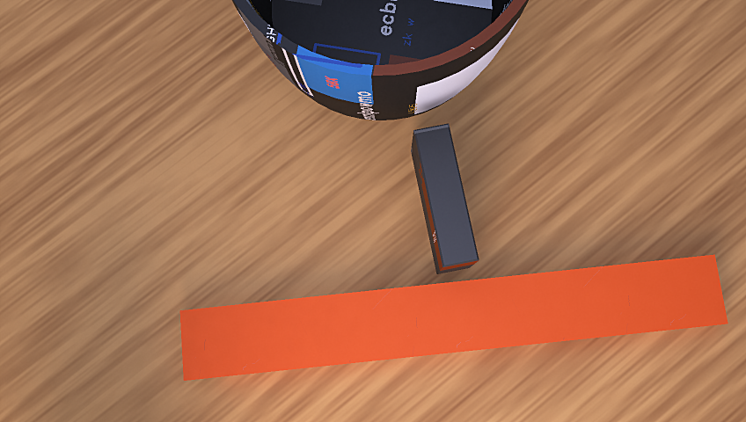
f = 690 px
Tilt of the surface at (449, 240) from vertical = 90°
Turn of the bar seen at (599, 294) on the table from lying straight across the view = 6°
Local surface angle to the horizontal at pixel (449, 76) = 88°
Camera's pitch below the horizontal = 80°
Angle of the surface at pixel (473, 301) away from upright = 90°
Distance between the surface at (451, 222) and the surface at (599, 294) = 9 cm
